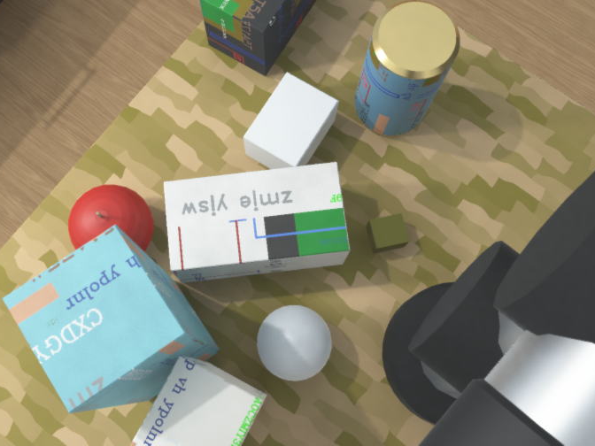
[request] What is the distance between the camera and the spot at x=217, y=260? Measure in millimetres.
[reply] 497 millimetres
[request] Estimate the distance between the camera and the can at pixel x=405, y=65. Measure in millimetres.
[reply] 477 millimetres
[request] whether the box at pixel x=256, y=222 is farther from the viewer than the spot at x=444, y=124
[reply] nope
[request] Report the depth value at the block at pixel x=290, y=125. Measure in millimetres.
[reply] 546 millimetres
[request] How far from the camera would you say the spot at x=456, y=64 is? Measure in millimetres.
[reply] 613 millimetres
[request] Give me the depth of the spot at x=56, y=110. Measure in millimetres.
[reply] 1449 millimetres
